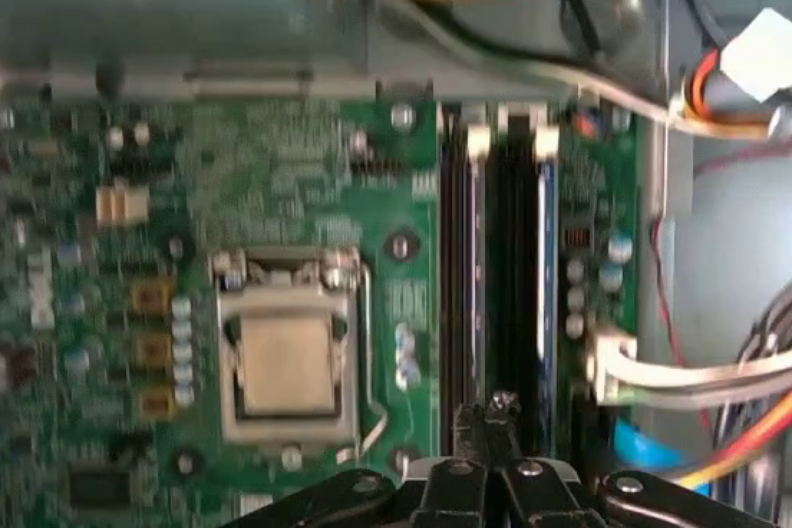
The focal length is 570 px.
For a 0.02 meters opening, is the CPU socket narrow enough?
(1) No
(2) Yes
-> 1
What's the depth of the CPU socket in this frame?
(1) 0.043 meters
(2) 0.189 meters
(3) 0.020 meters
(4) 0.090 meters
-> 2
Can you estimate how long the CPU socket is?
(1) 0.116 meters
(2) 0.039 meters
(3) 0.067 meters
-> 3
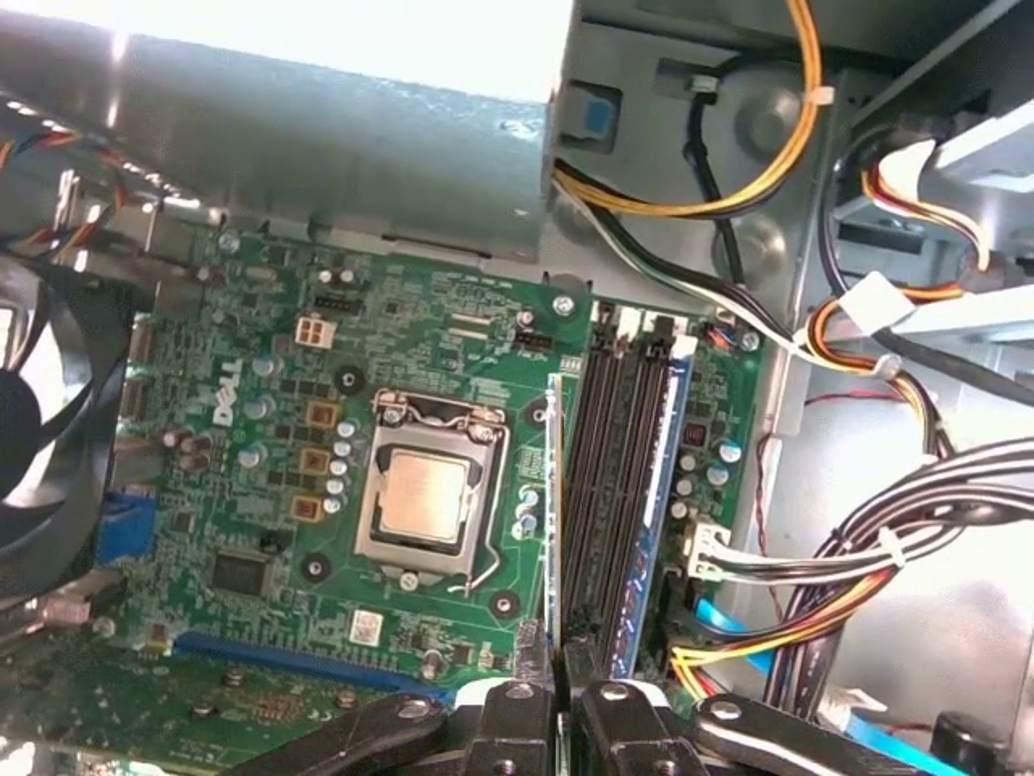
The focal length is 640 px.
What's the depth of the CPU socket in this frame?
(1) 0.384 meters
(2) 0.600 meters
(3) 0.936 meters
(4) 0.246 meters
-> 4
